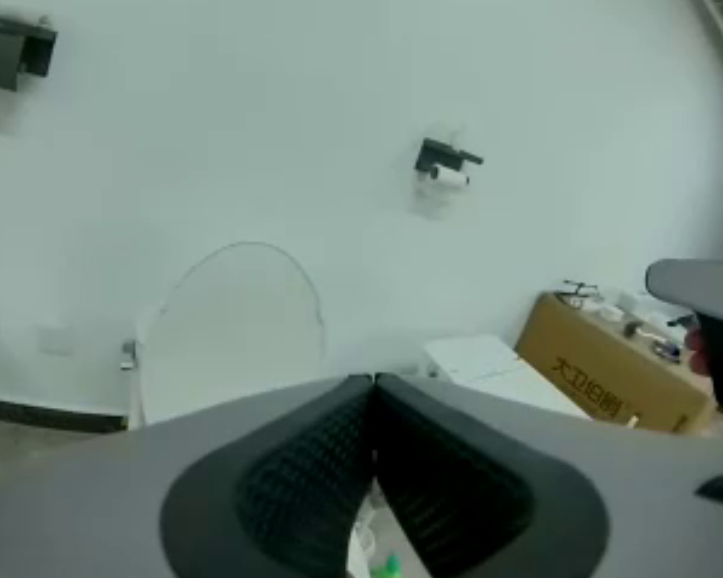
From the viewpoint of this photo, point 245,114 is 0.75 m away.
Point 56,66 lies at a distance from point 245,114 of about 0.43 m.
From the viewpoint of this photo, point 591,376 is 1.33 m away.
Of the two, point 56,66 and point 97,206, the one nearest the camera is point 56,66.
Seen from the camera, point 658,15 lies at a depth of 1.13 m.
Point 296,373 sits 0.75 m from the camera.
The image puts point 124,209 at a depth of 0.74 m.
